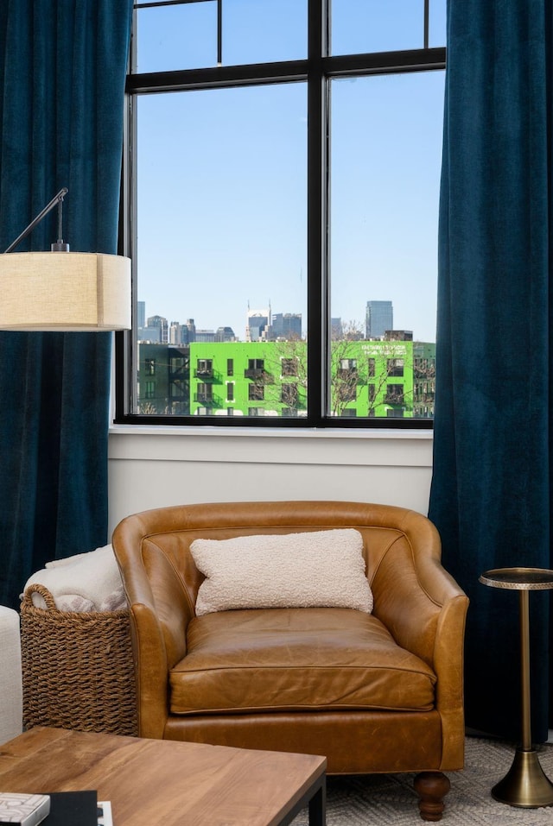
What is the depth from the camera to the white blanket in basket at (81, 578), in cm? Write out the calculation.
Opposite edges: (24, 588), (124, 589)
Actual size across the line of sight ~ 32.7 cm
Size in the image = sqrt((124 - 24)**2 + (589 - 588)**2) = 100 px
Focal length ~ 910 px
Distance from the camera = focal length * actual size / size in the image = 910 * 32.7 / 100 = 297.6 cm
